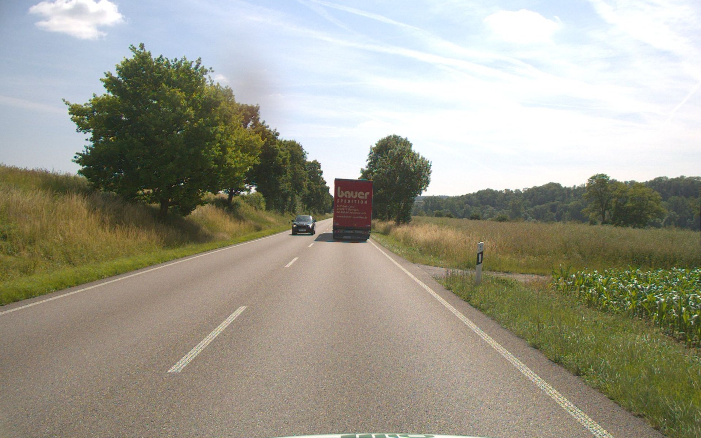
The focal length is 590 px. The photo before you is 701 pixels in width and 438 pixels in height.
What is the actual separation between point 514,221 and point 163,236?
18.3 m

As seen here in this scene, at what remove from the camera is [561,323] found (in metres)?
7.94

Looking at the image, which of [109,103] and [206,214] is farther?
[206,214]

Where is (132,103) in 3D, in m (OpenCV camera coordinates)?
(-10.85, -5.19, 28.60)

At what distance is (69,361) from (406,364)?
3584 millimetres

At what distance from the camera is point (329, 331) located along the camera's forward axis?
7.96m

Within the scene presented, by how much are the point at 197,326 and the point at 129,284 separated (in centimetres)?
548

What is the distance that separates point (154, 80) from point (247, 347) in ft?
78.5

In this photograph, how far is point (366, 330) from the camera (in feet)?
26.2

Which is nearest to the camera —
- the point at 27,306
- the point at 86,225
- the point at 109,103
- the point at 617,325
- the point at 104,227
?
the point at 617,325

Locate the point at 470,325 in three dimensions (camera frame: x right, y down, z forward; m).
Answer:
(1.64, 1.51, 8.50)

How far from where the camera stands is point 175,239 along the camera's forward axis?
2689 cm

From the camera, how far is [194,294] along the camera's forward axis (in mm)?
11404

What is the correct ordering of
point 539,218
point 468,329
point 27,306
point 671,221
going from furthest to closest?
point 539,218 → point 671,221 → point 27,306 → point 468,329

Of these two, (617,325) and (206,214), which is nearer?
(617,325)

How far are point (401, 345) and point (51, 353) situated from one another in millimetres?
3976

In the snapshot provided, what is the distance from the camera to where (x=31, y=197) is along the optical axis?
2247cm

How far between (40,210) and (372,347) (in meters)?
16.4

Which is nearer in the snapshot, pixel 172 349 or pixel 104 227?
pixel 172 349

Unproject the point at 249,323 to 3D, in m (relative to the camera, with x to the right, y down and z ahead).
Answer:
(-1.52, 1.47, 8.39)

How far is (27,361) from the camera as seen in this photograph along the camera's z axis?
612 centimetres

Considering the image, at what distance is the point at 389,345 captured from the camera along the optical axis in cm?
710

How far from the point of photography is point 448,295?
11778mm
